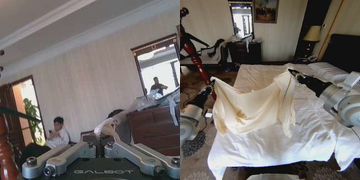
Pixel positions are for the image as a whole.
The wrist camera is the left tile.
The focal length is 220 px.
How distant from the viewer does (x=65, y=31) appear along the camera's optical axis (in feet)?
12.523

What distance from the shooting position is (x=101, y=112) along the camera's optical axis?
4.120m

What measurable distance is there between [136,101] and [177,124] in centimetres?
69.3

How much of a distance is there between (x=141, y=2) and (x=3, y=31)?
7.419 feet

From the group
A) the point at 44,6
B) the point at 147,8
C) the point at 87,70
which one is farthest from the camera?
the point at 87,70

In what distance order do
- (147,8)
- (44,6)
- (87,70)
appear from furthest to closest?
(87,70) → (147,8) → (44,6)

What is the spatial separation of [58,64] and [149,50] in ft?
6.301

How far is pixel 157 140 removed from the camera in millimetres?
3158

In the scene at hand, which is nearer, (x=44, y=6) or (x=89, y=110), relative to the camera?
(x=44, y=6)

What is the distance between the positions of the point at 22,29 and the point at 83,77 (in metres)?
1.427

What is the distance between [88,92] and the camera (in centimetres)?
423.7

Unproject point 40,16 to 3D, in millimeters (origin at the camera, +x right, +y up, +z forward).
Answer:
(-767, 1122, 3291)

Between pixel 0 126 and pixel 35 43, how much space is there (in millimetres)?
3314

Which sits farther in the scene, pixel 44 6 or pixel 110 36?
pixel 110 36

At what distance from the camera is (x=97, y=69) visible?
409.6 centimetres

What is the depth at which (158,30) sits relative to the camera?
11.520 ft

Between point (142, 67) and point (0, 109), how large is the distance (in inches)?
119.64

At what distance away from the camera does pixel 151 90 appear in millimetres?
3593

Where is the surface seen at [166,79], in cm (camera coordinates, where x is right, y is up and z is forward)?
(121.6, 16.3, 346.7)

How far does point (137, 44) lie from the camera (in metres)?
3.695

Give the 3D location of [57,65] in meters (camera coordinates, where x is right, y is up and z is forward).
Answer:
(-0.682, 0.505, 4.551)

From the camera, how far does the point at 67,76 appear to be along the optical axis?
4.440m

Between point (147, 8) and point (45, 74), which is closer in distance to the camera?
point (147, 8)
